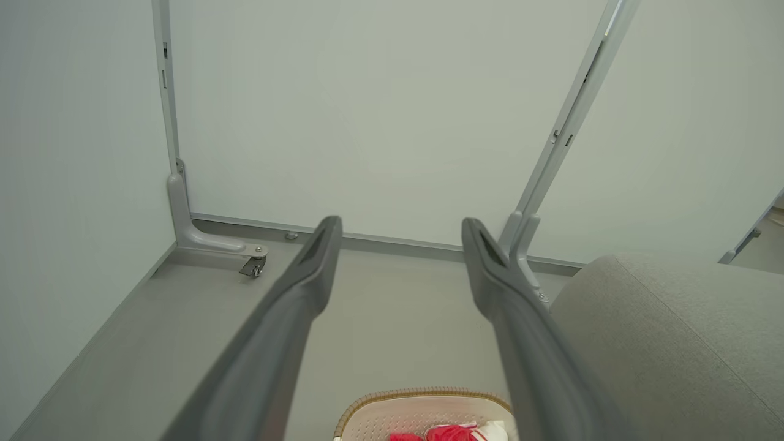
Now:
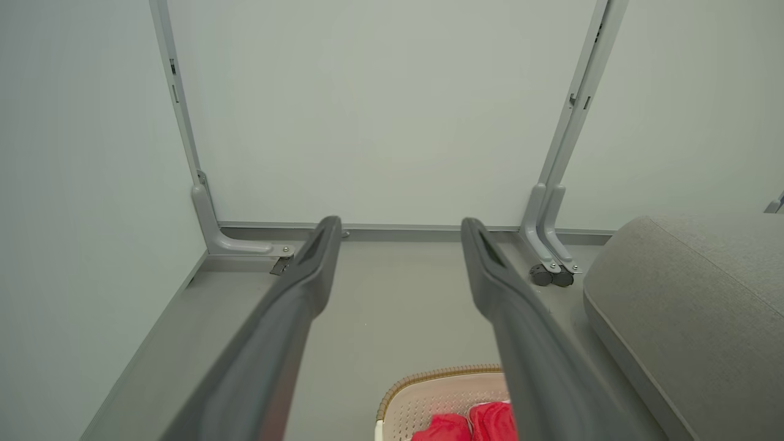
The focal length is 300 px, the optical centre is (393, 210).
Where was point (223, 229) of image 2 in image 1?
[195, 221]
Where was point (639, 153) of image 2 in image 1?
[611, 193]
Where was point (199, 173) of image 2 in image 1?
[178, 161]
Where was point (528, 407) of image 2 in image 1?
on the gripper
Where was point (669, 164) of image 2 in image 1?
[637, 207]
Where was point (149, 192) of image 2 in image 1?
[123, 176]
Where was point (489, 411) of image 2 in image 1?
[446, 434]
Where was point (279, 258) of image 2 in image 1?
[251, 258]
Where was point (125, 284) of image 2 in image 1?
[85, 271]
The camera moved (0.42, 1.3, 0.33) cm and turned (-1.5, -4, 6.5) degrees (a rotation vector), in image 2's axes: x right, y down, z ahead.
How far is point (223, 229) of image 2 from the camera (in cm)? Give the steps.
Match in image 1: (195, 221)
Lens distortion: small
Corrected for the turn = (195, 221) rotated by (1.5, 4, -6.5) degrees = (226, 233)
Disparity in y = 233 - 229 = 4 px, too small to triangulate
Depth ≈ 86.6 cm
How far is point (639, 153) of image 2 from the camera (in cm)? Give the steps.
Match in image 1: (611, 193)
Lens distortion: small
Corrected for the turn = (611, 193) rotated by (1.5, 4, -6.5) degrees = (641, 157)
Disparity in y = 157 - 153 = 4 px, too small to triangulate
Depth ≈ 88.2 cm
